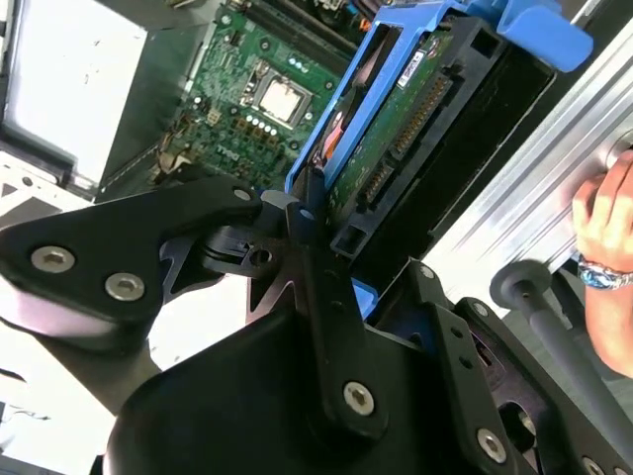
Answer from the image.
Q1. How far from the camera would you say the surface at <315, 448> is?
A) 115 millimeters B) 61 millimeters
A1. B)

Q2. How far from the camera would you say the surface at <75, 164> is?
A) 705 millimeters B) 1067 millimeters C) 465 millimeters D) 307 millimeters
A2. D)

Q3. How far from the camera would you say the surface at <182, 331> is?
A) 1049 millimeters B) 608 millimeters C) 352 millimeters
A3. B)

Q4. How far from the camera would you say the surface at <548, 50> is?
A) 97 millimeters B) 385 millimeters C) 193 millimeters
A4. A)

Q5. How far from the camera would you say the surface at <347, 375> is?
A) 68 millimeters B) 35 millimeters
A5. A)

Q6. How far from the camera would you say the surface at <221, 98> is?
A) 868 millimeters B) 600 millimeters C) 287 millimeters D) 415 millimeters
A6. D)

